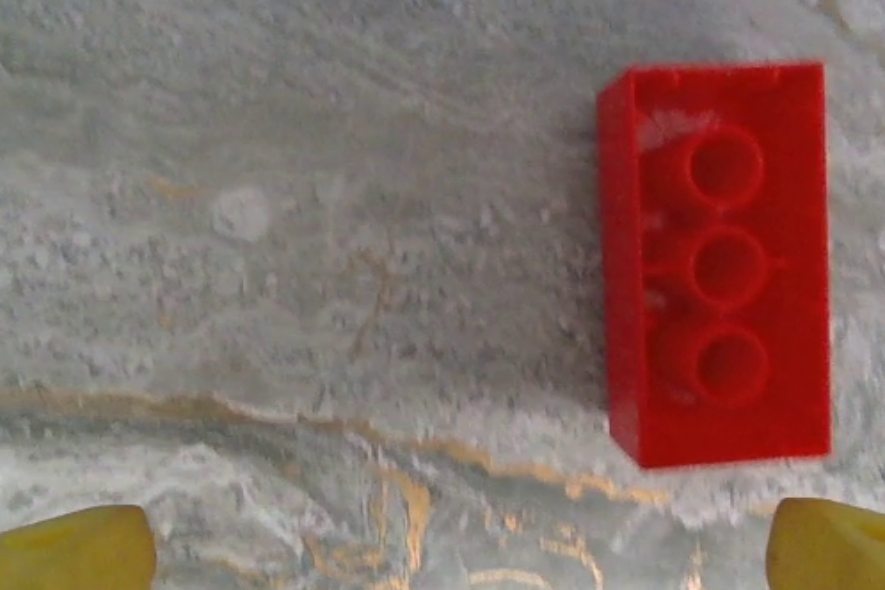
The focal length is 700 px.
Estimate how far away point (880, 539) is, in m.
0.076
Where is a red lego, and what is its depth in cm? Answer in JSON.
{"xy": [713, 150], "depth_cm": 11.1}
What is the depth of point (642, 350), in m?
0.111
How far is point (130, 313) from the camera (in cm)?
12.8
